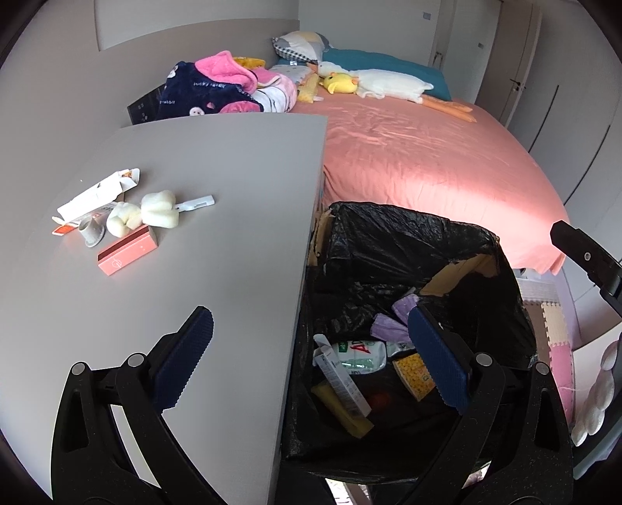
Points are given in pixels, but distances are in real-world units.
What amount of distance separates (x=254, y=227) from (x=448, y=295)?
1.561 feet

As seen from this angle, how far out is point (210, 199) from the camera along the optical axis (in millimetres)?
227

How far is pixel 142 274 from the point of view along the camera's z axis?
17.8 cm

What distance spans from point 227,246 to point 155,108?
59.4cm

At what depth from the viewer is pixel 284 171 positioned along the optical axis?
26.7 centimetres

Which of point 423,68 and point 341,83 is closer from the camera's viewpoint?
point 341,83

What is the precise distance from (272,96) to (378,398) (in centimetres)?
88.4

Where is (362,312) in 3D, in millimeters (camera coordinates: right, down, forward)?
(93, 122, 427)

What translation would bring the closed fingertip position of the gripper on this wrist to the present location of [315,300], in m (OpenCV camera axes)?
(0.005, 0.045, 0.222)

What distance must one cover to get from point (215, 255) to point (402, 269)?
36.4 cm

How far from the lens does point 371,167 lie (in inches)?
30.74

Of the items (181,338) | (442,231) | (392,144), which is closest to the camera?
(181,338)

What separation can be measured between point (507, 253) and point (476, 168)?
45.5 cm

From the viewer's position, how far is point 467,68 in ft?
8.084

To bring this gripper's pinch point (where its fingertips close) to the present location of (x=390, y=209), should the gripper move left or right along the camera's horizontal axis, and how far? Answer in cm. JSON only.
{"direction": "right", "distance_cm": 12.1}

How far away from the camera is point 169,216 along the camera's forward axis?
0.190 m

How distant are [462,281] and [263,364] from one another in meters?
0.461

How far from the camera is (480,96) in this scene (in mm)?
2087

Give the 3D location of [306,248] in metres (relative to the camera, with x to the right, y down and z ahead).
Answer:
(-0.005, 0.001, 0.206)

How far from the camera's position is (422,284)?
479 millimetres

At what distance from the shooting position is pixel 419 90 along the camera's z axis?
1.197 m

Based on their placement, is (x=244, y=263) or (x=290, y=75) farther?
(x=290, y=75)

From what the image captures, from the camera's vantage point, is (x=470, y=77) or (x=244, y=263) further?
(x=470, y=77)

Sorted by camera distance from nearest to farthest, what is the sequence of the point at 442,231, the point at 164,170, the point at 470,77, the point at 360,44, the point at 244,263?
the point at 244,263, the point at 164,170, the point at 442,231, the point at 360,44, the point at 470,77

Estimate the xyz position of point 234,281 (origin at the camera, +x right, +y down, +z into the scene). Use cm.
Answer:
(-6.2, 2.8, 18.3)

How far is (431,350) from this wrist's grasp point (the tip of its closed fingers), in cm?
6.9

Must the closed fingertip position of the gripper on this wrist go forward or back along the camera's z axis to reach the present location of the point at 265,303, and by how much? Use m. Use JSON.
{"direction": "forward", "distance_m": 0.044}
